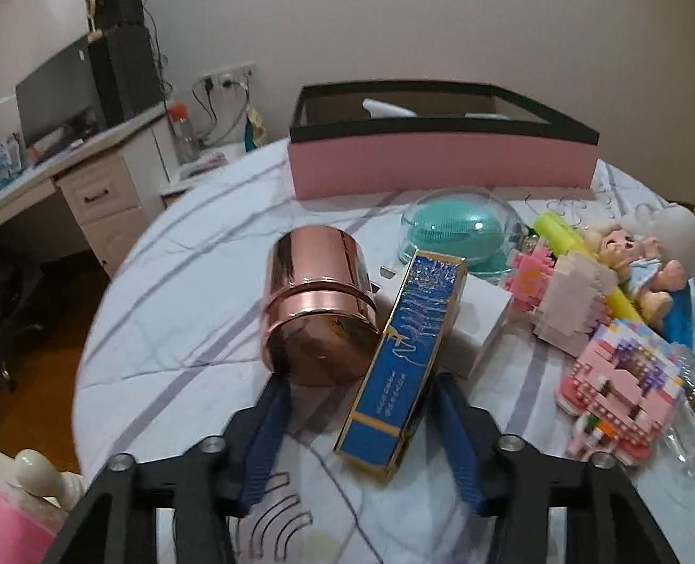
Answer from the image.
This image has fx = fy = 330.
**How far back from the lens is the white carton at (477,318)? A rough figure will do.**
12 centimetres

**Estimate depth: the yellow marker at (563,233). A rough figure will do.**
15 centimetres

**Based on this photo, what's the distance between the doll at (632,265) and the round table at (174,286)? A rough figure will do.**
26 centimetres

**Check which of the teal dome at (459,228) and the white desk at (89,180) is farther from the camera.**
the white desk

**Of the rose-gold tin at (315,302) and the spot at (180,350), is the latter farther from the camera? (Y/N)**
Y

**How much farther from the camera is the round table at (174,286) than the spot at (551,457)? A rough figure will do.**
11 centimetres

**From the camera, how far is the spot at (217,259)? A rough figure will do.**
19 centimetres

